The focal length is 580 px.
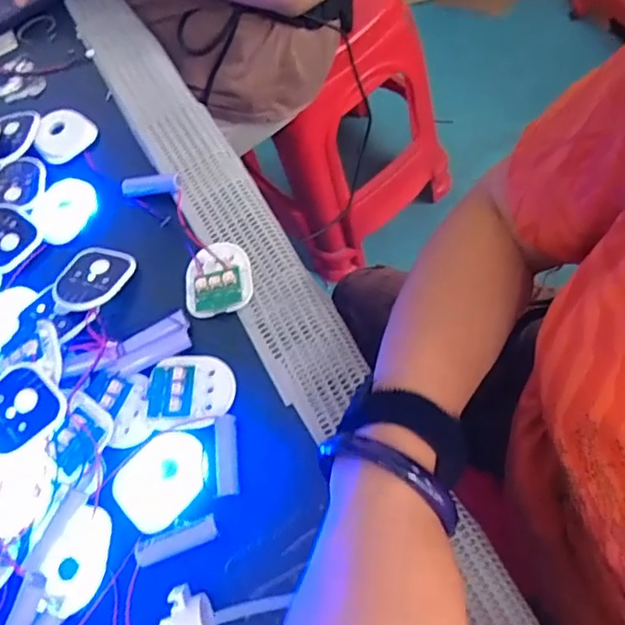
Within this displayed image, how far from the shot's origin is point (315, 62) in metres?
0.70

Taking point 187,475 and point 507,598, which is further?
point 187,475

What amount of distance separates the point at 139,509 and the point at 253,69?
1.641 ft

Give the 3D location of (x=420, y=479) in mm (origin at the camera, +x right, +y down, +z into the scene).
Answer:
(47, 72, 252)

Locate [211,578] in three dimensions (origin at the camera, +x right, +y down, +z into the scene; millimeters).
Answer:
(-58, 154, 350)

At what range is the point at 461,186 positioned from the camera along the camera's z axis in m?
1.40

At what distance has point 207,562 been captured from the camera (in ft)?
1.16

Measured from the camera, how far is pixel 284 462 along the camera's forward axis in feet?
1.22

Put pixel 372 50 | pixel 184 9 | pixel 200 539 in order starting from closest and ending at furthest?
1. pixel 200 539
2. pixel 184 9
3. pixel 372 50

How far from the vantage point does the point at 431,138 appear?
1118 millimetres

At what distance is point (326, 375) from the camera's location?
0.39 m

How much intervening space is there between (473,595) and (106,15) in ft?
2.00

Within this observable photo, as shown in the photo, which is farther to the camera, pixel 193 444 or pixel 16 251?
pixel 16 251

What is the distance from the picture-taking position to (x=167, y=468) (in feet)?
1.25

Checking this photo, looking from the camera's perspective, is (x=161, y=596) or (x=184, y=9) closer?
(x=161, y=596)

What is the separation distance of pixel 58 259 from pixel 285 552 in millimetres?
285

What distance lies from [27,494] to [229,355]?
146mm

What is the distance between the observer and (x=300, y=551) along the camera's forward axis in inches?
13.81

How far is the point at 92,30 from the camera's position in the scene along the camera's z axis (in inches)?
23.01

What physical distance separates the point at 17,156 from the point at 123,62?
0.436ft

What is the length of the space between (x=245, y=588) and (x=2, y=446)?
0.17 m

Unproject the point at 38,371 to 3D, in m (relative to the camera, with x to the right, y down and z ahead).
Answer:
(-0.176, 0.037, 0.391)

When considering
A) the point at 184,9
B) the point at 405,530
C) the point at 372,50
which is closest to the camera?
the point at 405,530
